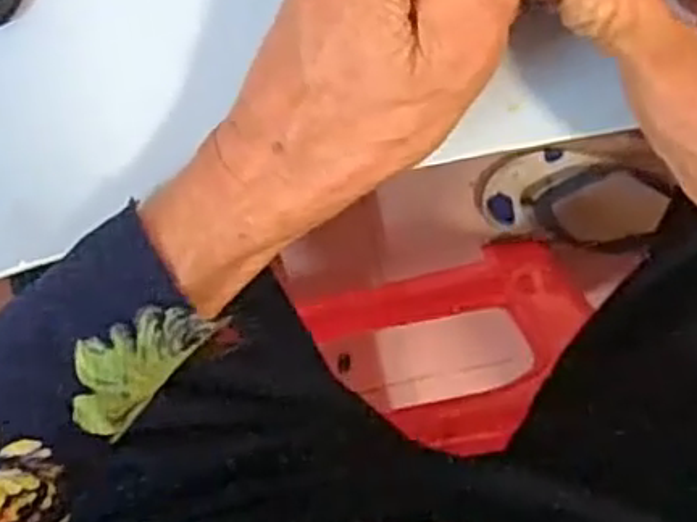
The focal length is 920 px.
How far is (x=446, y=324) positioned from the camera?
1015 millimetres

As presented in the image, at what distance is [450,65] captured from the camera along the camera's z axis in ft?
0.77

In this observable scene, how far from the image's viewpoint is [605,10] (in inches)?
9.69

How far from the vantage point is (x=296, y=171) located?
245 millimetres

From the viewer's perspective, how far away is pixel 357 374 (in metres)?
1.01

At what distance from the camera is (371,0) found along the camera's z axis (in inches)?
9.03

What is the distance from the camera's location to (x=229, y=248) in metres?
0.26

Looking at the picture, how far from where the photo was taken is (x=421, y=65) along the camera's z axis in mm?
233

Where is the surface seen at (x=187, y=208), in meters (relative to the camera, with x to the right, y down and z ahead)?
(-0.047, -0.015, 0.259)

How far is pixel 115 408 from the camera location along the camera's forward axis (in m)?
0.28
